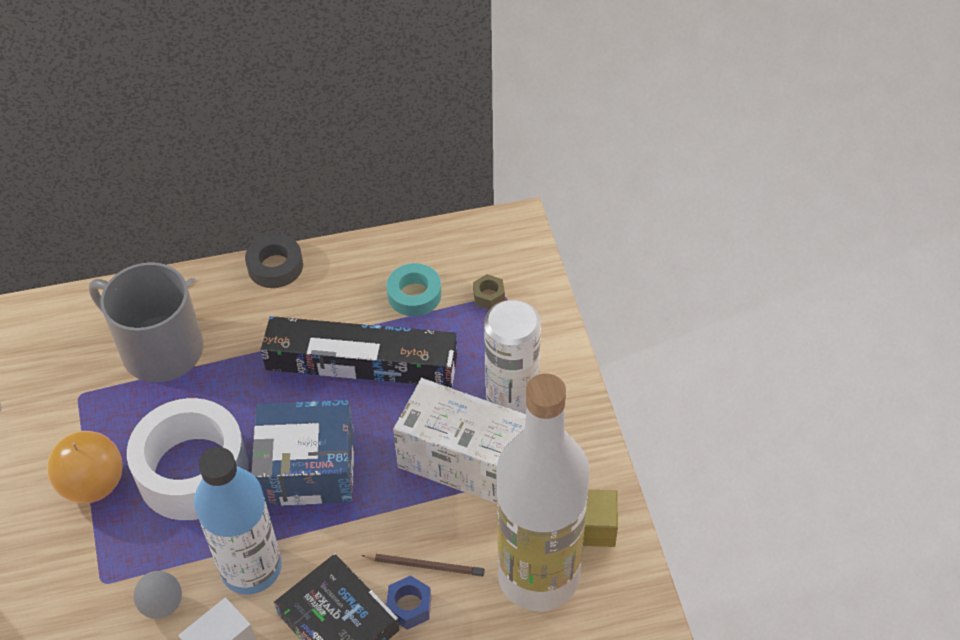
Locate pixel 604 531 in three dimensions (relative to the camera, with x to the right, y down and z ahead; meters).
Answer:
(0.114, 0.194, 1.236)

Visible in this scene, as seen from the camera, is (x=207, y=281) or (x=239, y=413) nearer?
(x=239, y=413)

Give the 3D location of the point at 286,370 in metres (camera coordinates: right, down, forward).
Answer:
(-0.199, 0.052, 1.385)

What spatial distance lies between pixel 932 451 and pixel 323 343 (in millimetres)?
1342

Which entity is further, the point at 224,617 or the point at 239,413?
the point at 239,413

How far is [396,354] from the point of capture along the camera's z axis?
1353 millimetres

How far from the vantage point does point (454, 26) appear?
1.678 metres

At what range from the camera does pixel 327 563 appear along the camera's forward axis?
1224mm

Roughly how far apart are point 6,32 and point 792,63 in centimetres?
184.1

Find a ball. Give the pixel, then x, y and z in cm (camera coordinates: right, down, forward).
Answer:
(157, 594), at (-28.7, 24.4, 119.5)

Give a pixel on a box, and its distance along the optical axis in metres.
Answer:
(359,351), 1.356 metres

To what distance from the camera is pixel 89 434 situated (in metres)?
1.277

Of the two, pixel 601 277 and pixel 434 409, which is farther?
pixel 601 277

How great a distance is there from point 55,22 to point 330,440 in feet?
2.070

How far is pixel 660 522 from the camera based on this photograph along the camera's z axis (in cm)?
223.0

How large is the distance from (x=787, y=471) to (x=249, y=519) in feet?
4.440

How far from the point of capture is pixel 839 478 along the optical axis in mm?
2275

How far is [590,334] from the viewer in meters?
2.468

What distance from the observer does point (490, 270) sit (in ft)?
4.811
